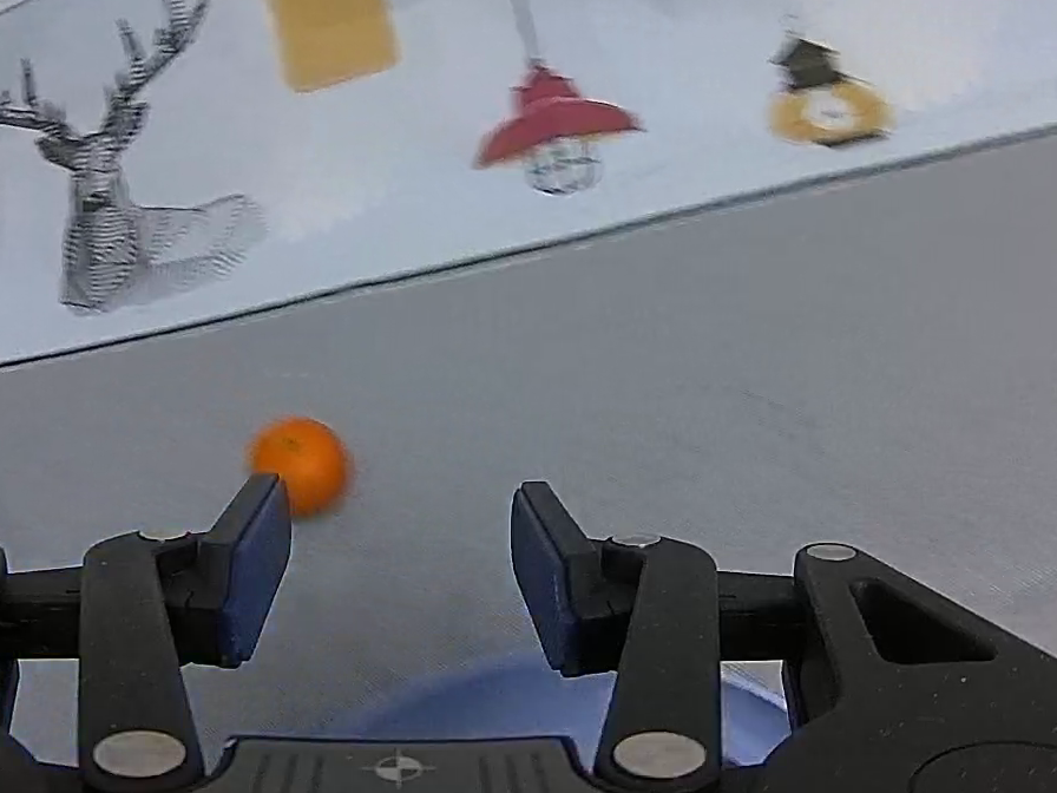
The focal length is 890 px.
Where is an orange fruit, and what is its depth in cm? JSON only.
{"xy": [301, 451], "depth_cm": 32.3}
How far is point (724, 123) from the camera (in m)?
0.404
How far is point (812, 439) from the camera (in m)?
0.286
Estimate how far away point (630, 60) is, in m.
0.426
